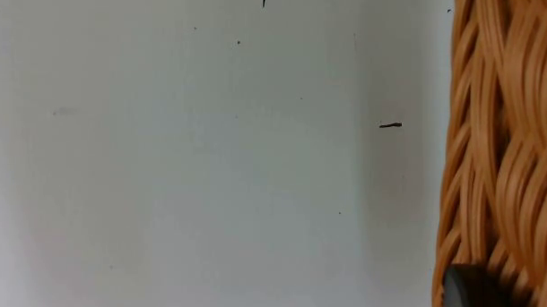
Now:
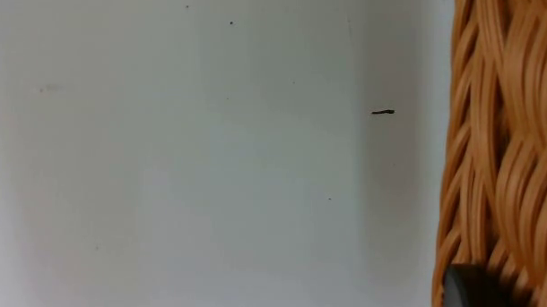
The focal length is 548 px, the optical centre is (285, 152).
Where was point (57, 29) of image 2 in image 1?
[67, 54]
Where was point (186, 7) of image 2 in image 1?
[193, 28]
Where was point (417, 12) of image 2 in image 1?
[421, 26]
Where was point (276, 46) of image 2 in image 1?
[282, 64]
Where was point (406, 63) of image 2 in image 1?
[411, 77]
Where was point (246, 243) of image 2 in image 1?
[256, 260]
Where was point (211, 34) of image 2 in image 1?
[217, 54]
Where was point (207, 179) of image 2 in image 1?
[216, 197]
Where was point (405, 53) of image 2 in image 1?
[410, 67]
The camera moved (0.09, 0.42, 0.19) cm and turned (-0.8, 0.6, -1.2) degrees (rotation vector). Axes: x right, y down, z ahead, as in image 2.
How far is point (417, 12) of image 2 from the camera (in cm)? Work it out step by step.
Same point in image 1: (421, 26)
Lens distortion: small
Without the rotation = (421, 26) rotated by (0.8, -0.6, 1.2) degrees = (418, 21)
Shift in y = 21 − 12 = 9 px, too small to triangulate
Depth by eye ≈ 30.2 cm
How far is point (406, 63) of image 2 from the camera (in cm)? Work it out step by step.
Same point in image 1: (411, 77)
Lens distortion: small
Without the rotation = (411, 77) rotated by (0.8, -0.6, 1.2) degrees = (407, 72)
Shift in y = 72 − 63 = 9 px, too small to triangulate
Depth by eye ≈ 30.4 cm
